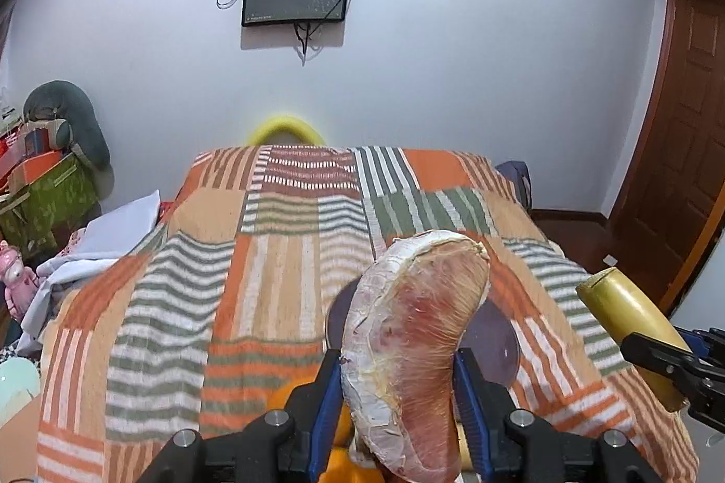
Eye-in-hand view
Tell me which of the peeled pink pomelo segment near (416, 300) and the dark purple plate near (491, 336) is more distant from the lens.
the dark purple plate
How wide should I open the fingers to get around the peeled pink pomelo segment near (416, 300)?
40 millimeters
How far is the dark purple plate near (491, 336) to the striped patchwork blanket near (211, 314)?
298 millimeters
